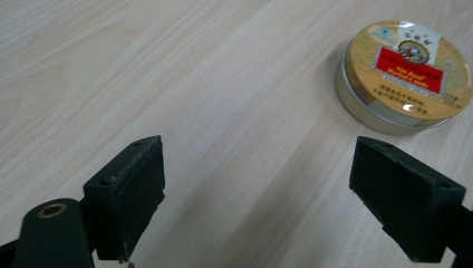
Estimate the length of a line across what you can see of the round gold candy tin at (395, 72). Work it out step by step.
Physical span: about 6.7 cm
Edges: (357, 34), (444, 121)
Span in the image = sqrt((444 - 357)^2 + (121 - 34)^2) = 123 px
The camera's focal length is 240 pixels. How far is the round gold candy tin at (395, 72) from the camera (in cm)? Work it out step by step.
Depth = focal length * physical span / span in the image = 240 * 6.7 / 123 = 13.1 cm
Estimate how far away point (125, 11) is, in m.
0.176
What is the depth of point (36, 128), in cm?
13.8
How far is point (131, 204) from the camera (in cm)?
6.8
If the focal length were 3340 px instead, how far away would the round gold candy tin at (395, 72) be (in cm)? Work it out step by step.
Depth = focal length * physical span / span in the image = 3340 * 6.7 / 123 = 181.9 cm
